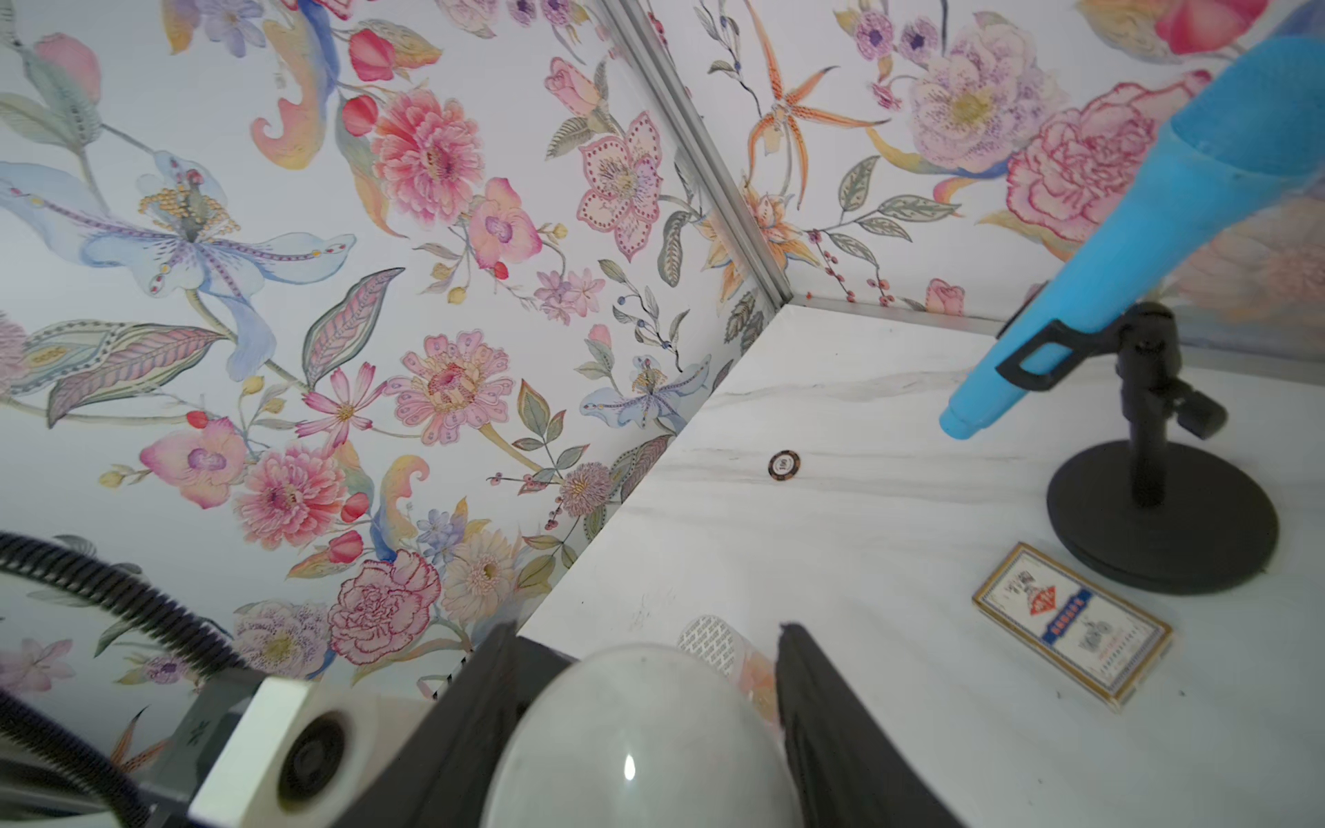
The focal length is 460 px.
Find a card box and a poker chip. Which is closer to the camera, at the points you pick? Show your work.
Card box: pixel (1073, 624), depth ≈ 31.8 cm
Poker chip: pixel (782, 466), depth ≈ 57.5 cm
Compare the depths: 31.8 < 57.5
Answer: card box
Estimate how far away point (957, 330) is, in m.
0.55
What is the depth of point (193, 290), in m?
0.47
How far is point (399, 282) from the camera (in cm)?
55.8
